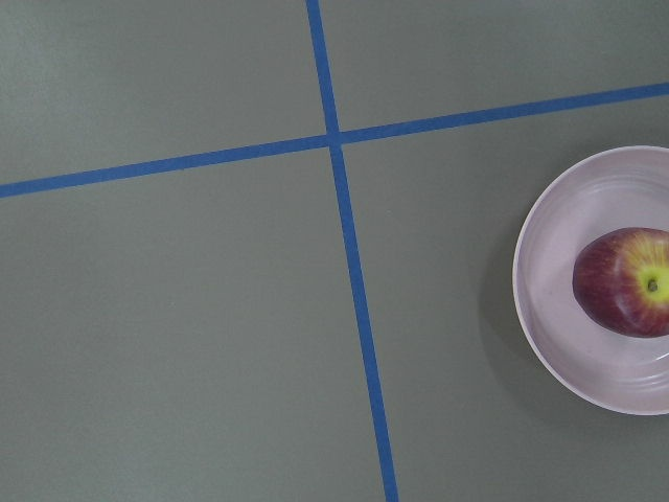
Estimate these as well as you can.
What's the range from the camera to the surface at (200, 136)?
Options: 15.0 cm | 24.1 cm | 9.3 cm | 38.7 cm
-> 38.7 cm
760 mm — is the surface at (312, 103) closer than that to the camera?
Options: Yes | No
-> Yes
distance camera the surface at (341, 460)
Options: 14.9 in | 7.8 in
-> 14.9 in
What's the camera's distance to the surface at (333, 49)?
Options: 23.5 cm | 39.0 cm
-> 39.0 cm
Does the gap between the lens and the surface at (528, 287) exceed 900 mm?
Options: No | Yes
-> No
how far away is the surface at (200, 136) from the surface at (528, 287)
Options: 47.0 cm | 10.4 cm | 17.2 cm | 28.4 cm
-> 28.4 cm
